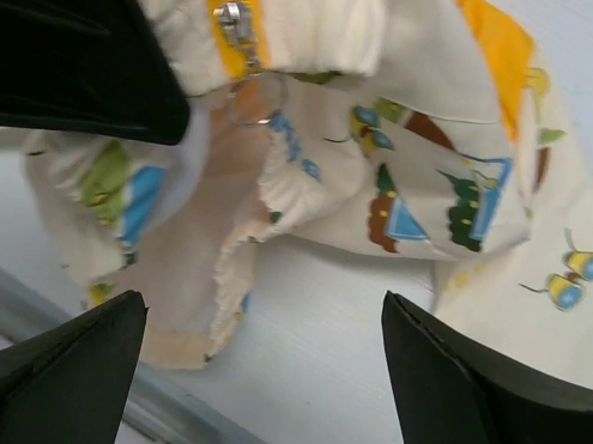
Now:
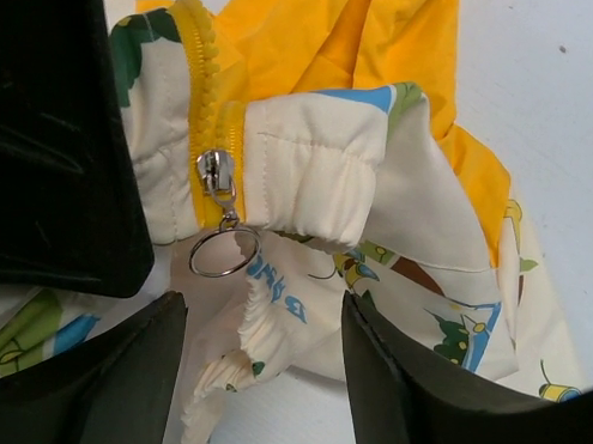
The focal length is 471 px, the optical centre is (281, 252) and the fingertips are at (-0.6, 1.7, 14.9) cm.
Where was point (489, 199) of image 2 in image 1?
[508, 70]
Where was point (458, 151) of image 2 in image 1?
[476, 21]
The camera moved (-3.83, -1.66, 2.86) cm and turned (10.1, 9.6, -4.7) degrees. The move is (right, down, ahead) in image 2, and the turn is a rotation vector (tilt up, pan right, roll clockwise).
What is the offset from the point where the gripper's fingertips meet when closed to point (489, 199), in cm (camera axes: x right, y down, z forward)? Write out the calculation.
In image 1: (508, 70)
Lens distortion: small
Corrected for the turn = (508, 70) rotated by (-10.1, -9.6, 4.7) degrees = (419, 182)
Shift in x = 419 - 489 = -70 px
Pixels from centre = 419 - 281 = 138 px
Depth = (focal length · move right - pixels from centre · move ahead) / shift = (471 · (-3.83) - 138 · 2.86) / (-70) = (-1803.93 - 394.68) / (-70) = -2198.61 / (-70) = 31.4 cm
Right of the camera = (x - centre x) · depth / focal length = (489 - 281) · 31.4 / 471 = 13.9 cm
Down from the camera = (y - centre y) · depth / focal length = (199 - 252) · 31.4 / 471 = -3.5 cm
Offset = (right, down, depth) - fingertips = (13.9, -3.5, 31.4) - (-0.6, 1.7, 14.9) = (14.5, -5.2, 16.5) cm
Between the fingers? no
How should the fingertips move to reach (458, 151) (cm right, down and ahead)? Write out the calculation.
In image 1: (476, 21)
Lens distortion: small
Corrected for the turn = (476, 21) rotated by (-10.1, -9.6, 4.7) degrees = (393, 137)
Shift in x = 393 - 458 = -65 px
Pixels from centre = 393 - 281 = 112 px
Depth = (focal length · move right - pixels from centre · move ahead) / shift = (471 · (-3.83) - 112 · 2.86) / (-65) = (-1803.93 - 320.32) / (-65) = -2124.25 / (-65) = 32.7 cm
Right of the camera = (x - centre x) · depth / focal length = (458 - 281) · 32.7 / 471 = 12.3 cm
Down from the camera = (y - centre y) · depth / focal length = (151 - 252) · 32.7 / 471 = -7.0 cm
Offset = (right, down, depth) - fingertips = (12.3, -7.0, 32.7) - (-0.6, 1.7, 14.9) = (12.9, -8.7, 17.8) cm
Between the fingers? no
